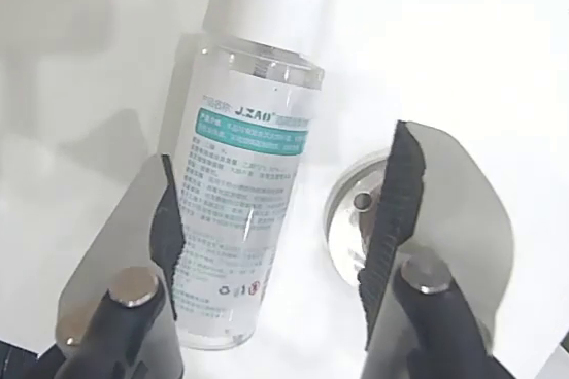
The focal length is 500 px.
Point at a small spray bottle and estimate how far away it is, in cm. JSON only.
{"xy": [255, 84], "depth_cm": 14.0}
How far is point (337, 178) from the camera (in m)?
0.183
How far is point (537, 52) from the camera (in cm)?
17.3
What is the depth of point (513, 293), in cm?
19.9
